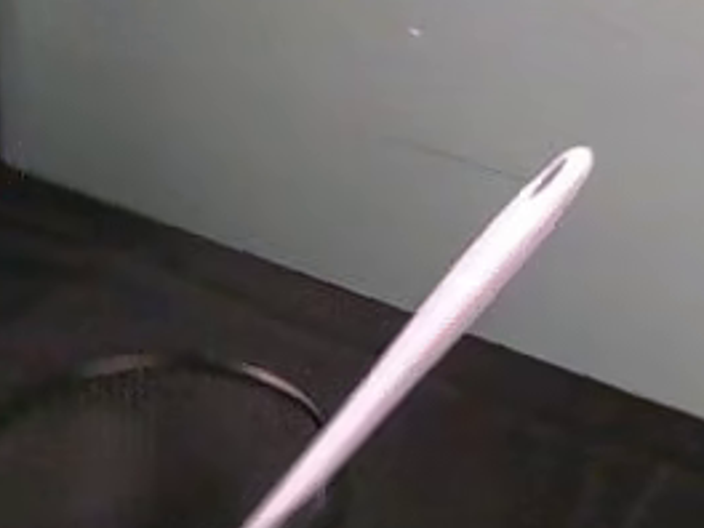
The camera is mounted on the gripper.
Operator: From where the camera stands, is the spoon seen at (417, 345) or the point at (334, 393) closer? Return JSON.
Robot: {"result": "spoon seen at (417, 345)"}
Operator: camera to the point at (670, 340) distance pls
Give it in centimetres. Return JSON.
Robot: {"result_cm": 78.5}
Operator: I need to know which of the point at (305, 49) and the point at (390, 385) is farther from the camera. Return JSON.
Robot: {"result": "point at (305, 49)"}
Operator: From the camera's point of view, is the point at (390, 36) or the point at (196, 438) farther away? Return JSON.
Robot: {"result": "point at (390, 36)"}
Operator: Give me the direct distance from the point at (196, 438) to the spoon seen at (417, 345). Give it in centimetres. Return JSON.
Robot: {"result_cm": 8.5}
